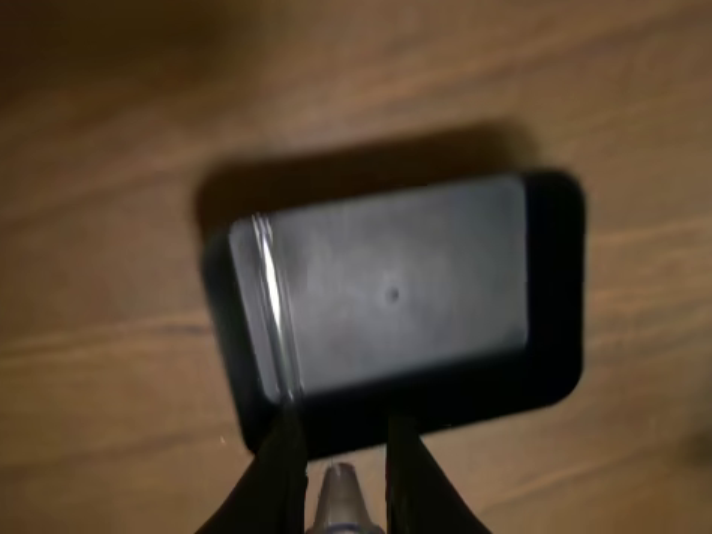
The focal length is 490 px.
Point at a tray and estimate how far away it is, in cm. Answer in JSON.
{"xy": [475, 296], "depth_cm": 27.9}
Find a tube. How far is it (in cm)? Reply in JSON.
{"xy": [273, 311], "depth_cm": 26.1}
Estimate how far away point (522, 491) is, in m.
0.335
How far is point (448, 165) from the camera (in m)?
0.256
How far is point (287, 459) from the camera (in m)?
0.077
